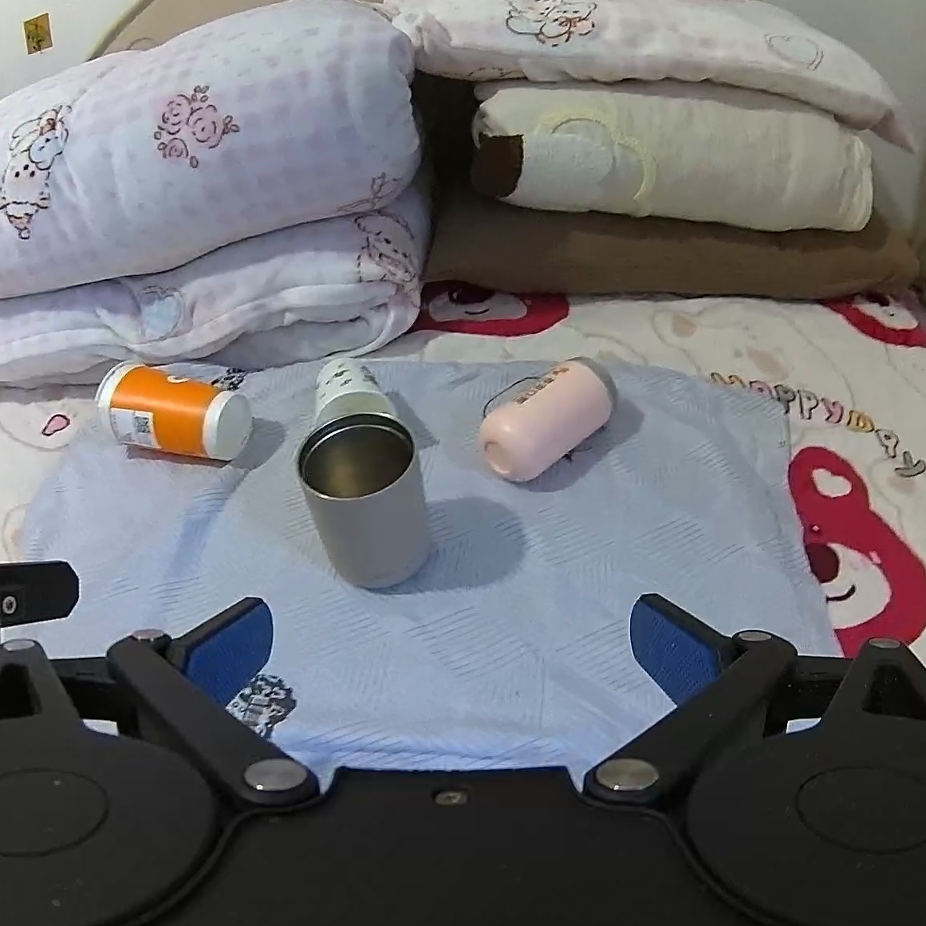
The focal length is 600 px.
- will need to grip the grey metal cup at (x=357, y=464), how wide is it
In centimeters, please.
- 7.1 cm
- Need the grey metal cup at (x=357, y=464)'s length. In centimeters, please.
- 11.8 cm
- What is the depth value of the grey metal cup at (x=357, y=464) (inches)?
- 14.8 in
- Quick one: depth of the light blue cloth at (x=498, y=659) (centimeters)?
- 37.2 cm
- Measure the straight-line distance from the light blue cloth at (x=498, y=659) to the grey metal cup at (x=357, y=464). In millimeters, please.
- 155 mm
